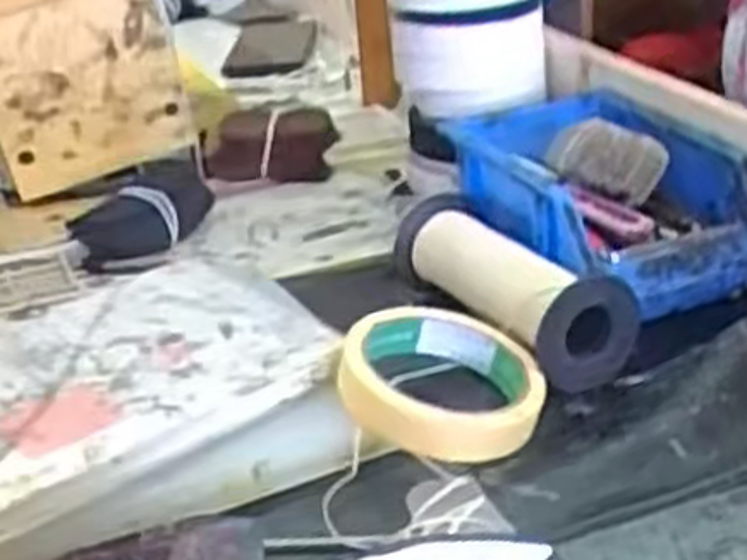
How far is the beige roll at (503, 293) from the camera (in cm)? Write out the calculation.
Edges: (397, 234), (630, 357)
True size ≈ 13.7 cm
Apparent size = √((630 - 397)² + (357 - 234)²) = 263 px
Focal length ≈ 1220 px
Depth = focal length · true size / apparent size = 1220 · 13.7 / 263 = 63.6 cm
